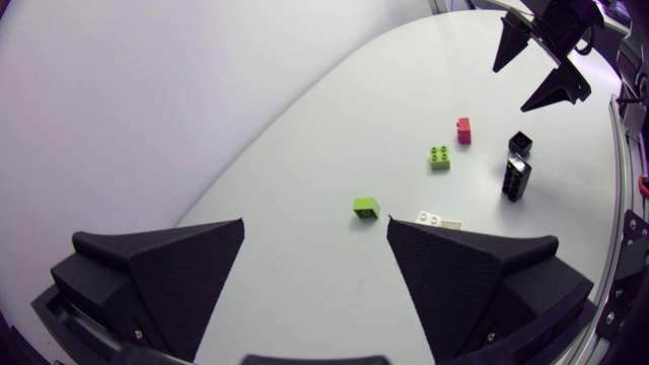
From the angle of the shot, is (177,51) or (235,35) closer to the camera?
(177,51)

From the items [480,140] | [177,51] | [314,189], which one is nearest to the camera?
[480,140]

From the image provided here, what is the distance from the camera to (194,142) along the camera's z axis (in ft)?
2.010

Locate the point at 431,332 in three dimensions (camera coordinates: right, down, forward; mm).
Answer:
(45, 64, 63)

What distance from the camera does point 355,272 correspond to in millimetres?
290

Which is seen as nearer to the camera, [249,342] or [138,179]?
[249,342]

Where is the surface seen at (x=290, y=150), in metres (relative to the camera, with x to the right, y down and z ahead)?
(-0.057, -0.035, 0.567)

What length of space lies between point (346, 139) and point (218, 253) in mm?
431

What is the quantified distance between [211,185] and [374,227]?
0.557m

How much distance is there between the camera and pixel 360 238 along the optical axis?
32.1cm

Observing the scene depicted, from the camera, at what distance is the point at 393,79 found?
547 mm

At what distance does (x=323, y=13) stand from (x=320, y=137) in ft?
1.651

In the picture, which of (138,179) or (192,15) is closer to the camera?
(192,15)

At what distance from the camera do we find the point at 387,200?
339mm

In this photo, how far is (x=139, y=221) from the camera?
1.854ft

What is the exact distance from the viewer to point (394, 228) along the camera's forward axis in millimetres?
99

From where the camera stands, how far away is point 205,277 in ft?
0.227

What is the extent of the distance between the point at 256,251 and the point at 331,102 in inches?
16.88

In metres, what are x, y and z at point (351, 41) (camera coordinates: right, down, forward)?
(0.149, -0.488, 0.808)

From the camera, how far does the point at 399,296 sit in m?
0.237

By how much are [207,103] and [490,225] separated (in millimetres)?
699

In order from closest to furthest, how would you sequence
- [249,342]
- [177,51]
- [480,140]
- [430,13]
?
[249,342]
[480,140]
[177,51]
[430,13]

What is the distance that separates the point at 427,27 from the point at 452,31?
0.126 metres
